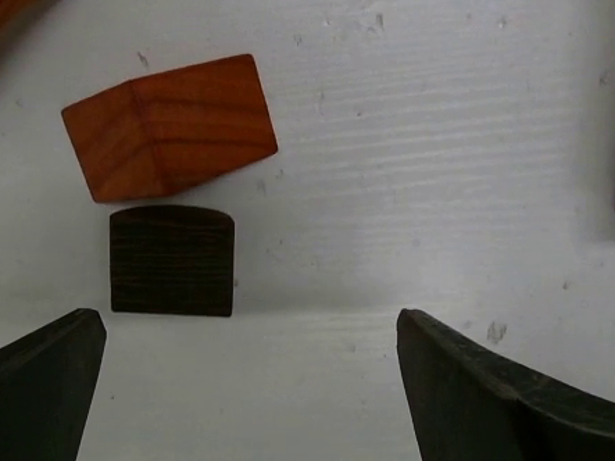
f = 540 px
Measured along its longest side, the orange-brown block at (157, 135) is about 6 cm.
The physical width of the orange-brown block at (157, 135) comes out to 3 cm.
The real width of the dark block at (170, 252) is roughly 3 cm.
